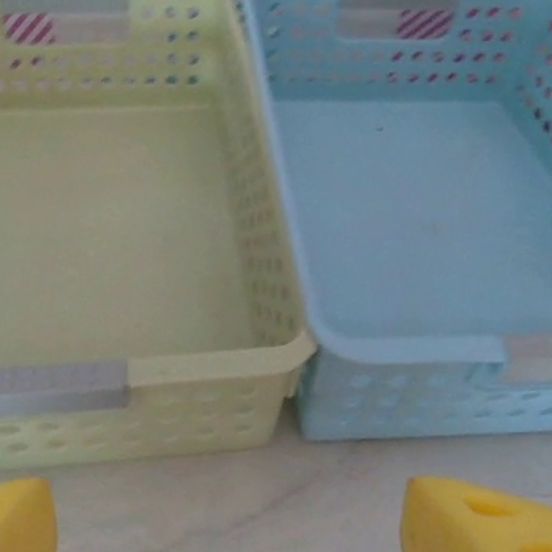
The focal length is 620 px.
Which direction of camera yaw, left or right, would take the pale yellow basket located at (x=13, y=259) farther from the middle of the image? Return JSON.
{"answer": "right"}
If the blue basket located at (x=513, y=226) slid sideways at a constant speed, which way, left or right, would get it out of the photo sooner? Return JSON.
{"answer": "right"}
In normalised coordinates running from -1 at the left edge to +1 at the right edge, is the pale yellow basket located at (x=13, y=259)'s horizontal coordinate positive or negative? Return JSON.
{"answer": "negative"}
